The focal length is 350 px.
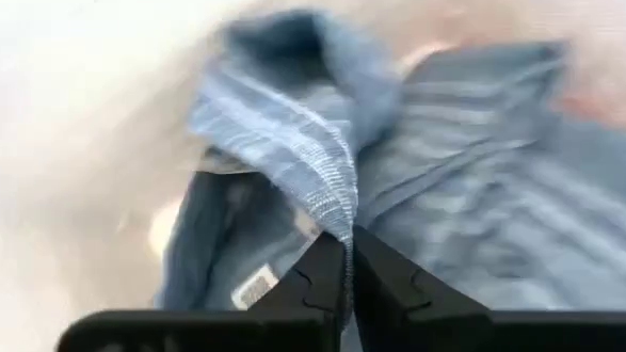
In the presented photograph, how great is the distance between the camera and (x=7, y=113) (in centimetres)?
17.3

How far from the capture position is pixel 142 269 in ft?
0.904

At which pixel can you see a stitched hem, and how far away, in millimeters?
[327,205], 100 millimeters

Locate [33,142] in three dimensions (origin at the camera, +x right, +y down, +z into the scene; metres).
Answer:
(-0.160, -0.019, 0.192)

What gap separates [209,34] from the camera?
20.5cm

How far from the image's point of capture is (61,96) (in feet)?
0.597

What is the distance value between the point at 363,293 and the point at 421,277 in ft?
0.062

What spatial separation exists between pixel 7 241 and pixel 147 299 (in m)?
0.100

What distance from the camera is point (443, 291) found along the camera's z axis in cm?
6.4

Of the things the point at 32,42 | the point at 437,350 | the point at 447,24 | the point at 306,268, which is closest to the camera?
the point at 437,350

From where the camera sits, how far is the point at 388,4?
268 millimetres

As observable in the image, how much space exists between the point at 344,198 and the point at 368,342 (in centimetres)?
3.8

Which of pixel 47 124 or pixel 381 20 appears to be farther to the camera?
pixel 381 20

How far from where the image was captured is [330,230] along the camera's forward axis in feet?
0.320

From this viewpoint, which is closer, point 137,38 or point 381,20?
point 137,38

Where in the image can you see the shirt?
(478, 200)

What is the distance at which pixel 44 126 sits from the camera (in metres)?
0.189

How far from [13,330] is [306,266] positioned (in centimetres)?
20.9

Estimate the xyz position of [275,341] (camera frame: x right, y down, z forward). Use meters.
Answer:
(-0.004, 0.017, 0.035)
